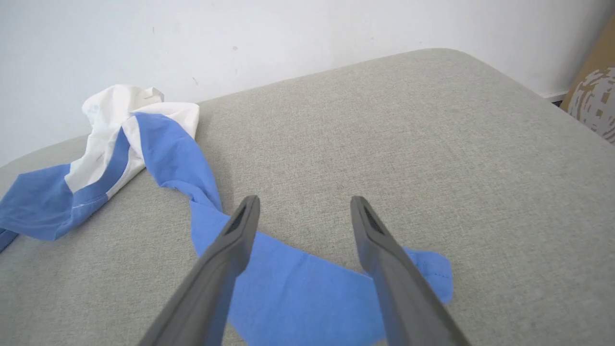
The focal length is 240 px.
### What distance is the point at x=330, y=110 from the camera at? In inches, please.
12.9 inches

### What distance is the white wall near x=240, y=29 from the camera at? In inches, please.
20.1 inches

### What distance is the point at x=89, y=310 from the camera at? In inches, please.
8.0 inches

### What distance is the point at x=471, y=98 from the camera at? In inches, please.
12.0 inches

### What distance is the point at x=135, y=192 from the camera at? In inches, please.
11.1 inches

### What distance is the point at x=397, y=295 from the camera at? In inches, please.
2.6 inches

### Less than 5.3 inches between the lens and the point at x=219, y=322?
yes

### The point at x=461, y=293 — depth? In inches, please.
6.5 inches

